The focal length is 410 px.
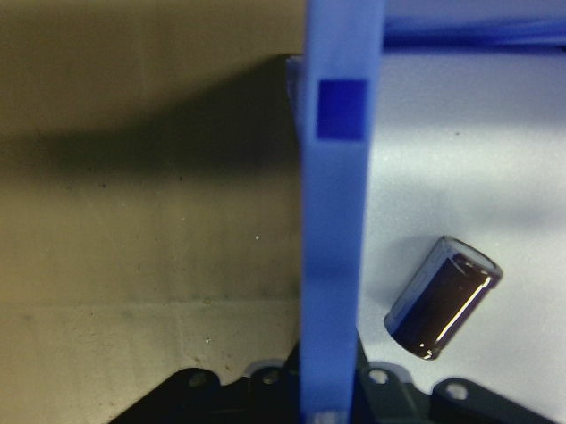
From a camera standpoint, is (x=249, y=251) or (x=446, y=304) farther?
(x=249, y=251)

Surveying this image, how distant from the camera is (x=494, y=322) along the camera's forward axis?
0.25 meters

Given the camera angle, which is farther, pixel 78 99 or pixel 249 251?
pixel 249 251

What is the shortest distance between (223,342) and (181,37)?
0.585 feet

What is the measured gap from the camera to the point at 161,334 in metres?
0.26

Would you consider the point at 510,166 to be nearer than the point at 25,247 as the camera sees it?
Yes

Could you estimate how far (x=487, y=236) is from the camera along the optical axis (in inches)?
8.50

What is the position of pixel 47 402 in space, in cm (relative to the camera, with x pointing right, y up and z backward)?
(-15.2, -12.3, -26.8)

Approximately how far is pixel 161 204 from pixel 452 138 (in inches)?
6.10

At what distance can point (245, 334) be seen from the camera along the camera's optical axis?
261 mm

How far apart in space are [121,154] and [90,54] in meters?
0.05

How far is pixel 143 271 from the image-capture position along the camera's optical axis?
0.793 feet

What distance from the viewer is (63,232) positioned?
230mm

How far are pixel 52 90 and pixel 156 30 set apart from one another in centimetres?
6.0

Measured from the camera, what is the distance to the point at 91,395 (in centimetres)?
26.8

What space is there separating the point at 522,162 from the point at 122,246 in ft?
0.71

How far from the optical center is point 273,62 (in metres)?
0.21

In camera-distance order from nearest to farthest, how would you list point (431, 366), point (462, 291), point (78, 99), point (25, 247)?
point (462, 291) → point (78, 99) → point (25, 247) → point (431, 366)

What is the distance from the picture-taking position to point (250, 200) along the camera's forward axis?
0.760ft

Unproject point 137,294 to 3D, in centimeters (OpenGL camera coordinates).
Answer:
(-8.6, -4.9, -24.6)

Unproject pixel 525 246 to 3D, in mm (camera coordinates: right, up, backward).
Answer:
(132, -19, -224)

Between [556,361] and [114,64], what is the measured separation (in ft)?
1.02

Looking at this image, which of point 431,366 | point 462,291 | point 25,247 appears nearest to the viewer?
point 462,291
